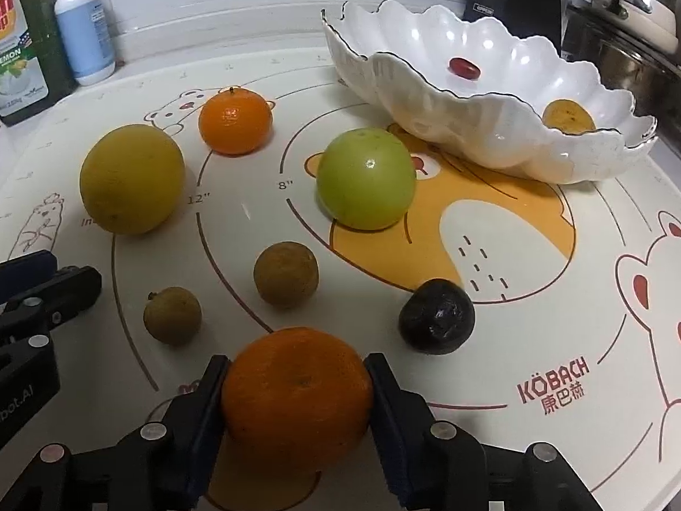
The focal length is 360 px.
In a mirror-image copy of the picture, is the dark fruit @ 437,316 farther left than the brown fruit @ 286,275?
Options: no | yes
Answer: yes
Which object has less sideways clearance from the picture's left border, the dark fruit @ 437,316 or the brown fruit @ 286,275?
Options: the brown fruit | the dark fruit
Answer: the brown fruit
